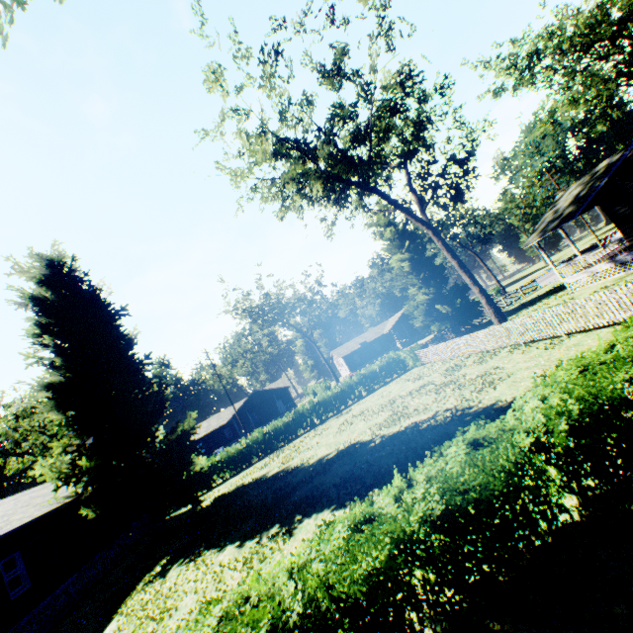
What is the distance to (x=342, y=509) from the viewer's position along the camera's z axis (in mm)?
9430

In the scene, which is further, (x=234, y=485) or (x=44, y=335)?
(x=234, y=485)

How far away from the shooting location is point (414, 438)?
463 inches

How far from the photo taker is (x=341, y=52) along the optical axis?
587 inches

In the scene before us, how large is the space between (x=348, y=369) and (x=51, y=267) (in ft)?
166

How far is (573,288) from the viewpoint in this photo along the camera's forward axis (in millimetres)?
22391

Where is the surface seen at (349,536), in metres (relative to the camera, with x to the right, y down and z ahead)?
(0.47, 3.10, 4.46)

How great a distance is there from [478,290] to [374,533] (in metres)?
18.2

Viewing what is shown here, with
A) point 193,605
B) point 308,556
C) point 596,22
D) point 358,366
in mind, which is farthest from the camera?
point 358,366

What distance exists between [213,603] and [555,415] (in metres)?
5.50

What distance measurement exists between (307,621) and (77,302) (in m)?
23.6

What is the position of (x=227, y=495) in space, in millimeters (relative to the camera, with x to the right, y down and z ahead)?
(-5672, 11440, 20281)

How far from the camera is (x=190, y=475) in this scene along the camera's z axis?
2025cm

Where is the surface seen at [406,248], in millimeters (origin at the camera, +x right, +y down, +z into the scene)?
(9068, -6863, 32062)

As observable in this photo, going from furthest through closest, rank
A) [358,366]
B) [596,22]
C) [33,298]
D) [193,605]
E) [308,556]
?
1. [358,366]
2. [596,22]
3. [33,298]
4. [193,605]
5. [308,556]

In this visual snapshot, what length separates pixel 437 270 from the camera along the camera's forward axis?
1256 inches

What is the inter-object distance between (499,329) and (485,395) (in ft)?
20.7

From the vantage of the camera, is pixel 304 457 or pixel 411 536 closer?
pixel 411 536

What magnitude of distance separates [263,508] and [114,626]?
573cm

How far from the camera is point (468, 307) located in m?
31.7

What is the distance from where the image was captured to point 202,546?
523 inches

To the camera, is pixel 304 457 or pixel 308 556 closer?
pixel 308 556

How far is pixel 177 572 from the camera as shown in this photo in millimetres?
11961
